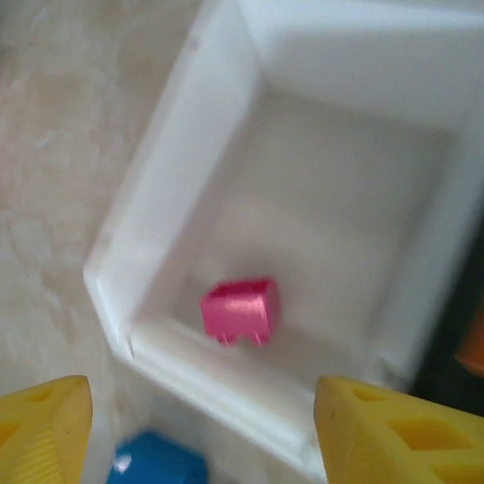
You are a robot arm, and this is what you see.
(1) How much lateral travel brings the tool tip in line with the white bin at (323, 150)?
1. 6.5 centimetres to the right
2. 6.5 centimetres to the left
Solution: 1
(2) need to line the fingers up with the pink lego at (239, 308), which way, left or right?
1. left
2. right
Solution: 2
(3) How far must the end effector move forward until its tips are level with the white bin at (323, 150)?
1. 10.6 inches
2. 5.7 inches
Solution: 2
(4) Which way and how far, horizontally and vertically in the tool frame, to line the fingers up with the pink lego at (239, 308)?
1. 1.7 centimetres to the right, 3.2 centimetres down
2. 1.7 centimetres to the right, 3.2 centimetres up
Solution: 1
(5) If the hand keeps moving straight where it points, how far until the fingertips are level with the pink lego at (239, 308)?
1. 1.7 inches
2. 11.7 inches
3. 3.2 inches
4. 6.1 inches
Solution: 3
